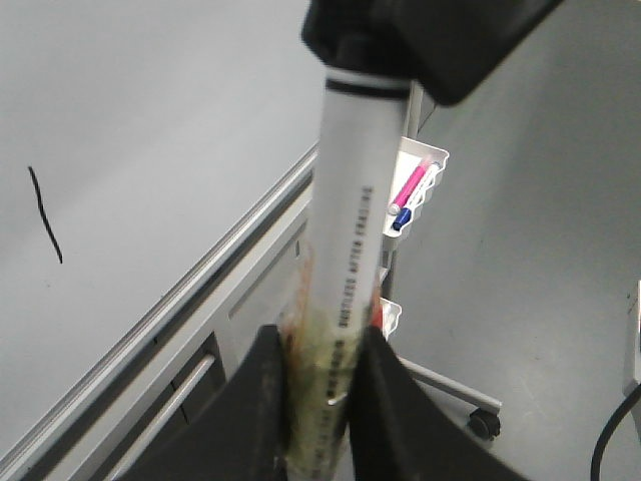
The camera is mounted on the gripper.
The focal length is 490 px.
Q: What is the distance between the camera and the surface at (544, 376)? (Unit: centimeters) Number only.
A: 124.5
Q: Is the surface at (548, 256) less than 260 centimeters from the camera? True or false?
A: true
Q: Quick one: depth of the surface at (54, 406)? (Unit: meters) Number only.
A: 0.274
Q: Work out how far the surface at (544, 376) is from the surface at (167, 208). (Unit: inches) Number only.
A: 47.6
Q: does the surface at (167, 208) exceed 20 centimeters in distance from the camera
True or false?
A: true
